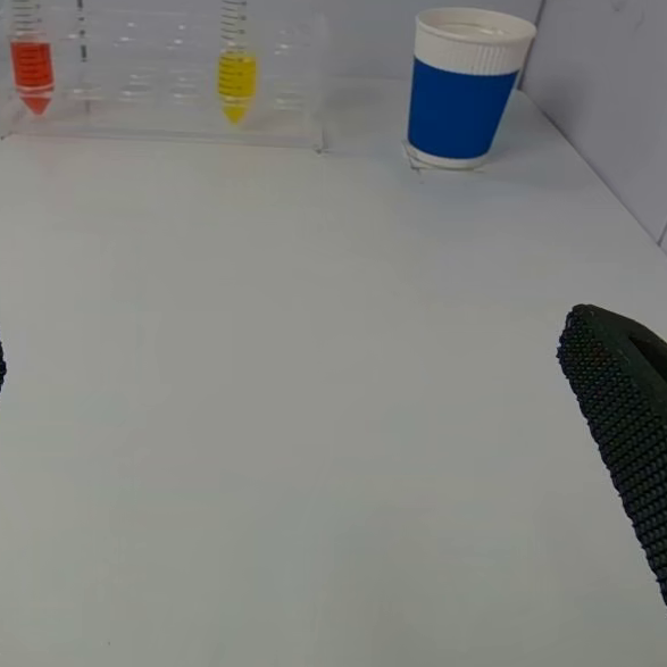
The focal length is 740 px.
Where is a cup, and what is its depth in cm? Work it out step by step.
Pixel: (474, 42)
Edges: (464, 168), (477, 10)
Apparent span = √((477 − 464)² + (168 − 10)²) = 159 px
Physical span ≈ 10.7 cm
Distance = focal length × physical span ÷ apparent span = 740 × 10.7 ÷ 159 = 49.8 cm
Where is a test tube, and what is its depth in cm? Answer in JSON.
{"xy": [30, 46], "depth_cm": 51.2}
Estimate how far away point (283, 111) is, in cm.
54.2
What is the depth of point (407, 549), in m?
0.26
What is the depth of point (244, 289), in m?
0.39
